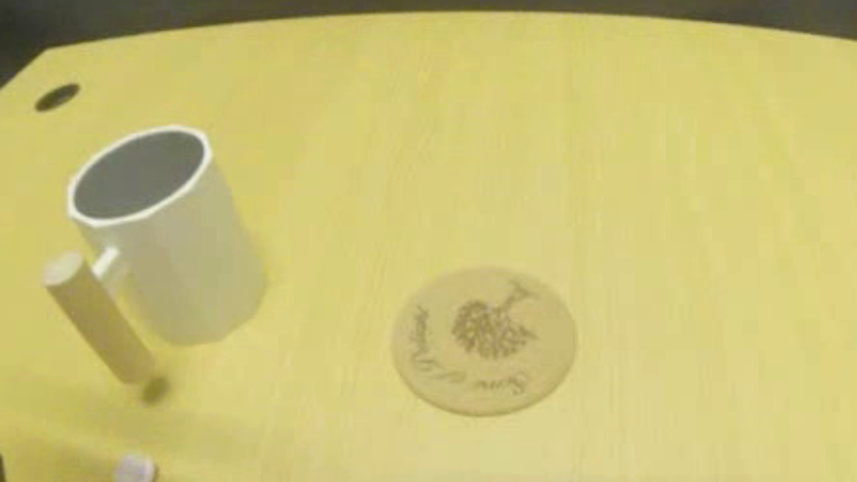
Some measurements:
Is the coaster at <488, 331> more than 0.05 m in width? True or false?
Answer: true
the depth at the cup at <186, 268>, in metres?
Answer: Close to 0.268 m.
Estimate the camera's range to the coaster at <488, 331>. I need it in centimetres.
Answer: Close to 30.4 cm.
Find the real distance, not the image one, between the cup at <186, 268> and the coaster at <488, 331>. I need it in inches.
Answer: It comes to 5.9 in.
